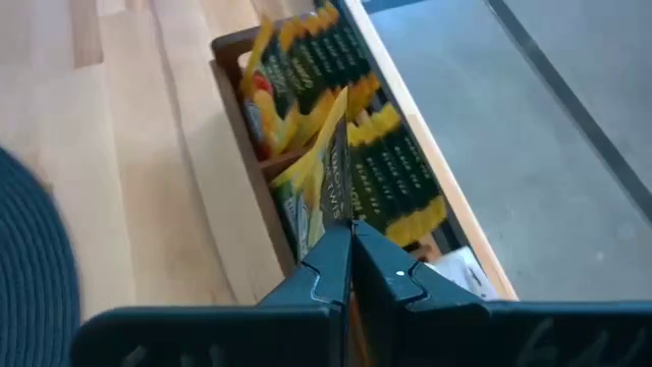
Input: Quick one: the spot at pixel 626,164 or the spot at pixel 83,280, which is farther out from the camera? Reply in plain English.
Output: The spot at pixel 626,164 is further away.
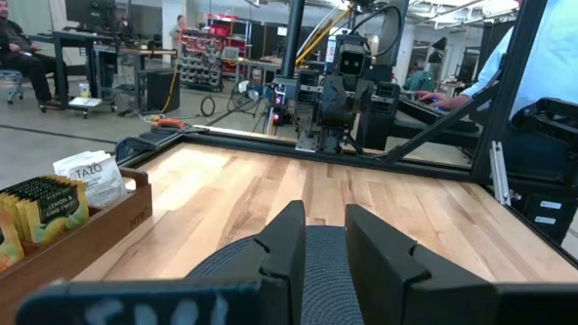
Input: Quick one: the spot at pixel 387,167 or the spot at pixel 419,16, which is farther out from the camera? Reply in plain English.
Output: The spot at pixel 419,16 is further away.
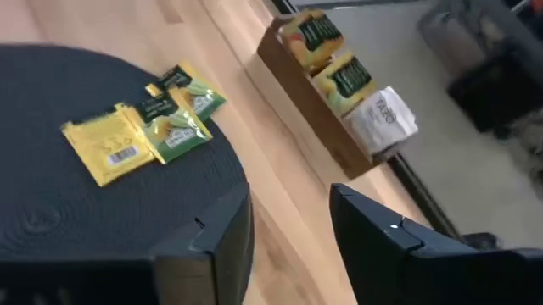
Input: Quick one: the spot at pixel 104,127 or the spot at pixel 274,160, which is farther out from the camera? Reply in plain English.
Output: The spot at pixel 274,160 is further away.
